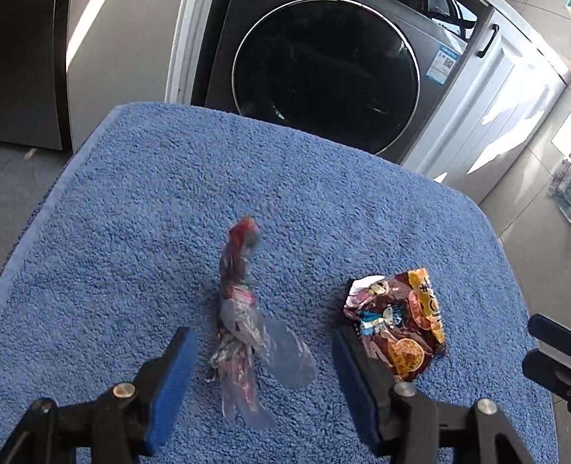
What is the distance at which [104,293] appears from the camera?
0.16 m

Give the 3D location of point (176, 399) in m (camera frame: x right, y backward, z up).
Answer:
(-0.034, -0.079, -0.053)

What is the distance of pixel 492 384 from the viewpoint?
0.21m

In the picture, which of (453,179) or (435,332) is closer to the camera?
(435,332)

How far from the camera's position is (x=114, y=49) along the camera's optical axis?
533 mm

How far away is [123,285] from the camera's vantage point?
16.9 centimetres

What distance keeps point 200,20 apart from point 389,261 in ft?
2.33

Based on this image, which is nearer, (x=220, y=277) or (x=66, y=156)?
(x=220, y=277)

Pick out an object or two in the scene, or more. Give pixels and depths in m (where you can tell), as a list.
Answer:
- tall dark appliance (14, 36)
- dark front-loading washing machine (327, 60): 0.627 m
- blue towel (154, 229): 0.204 m

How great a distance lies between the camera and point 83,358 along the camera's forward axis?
0.424 feet

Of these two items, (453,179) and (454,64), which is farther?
(453,179)

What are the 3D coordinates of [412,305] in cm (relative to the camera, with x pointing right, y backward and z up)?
(9.6, -20.2, -5.3)

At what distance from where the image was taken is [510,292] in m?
0.32

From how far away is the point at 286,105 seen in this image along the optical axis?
0.72 m

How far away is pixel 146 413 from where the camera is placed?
2.44 inches

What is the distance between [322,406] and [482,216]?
439mm

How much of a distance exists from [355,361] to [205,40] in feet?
2.60

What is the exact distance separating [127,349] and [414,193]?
1.234 ft
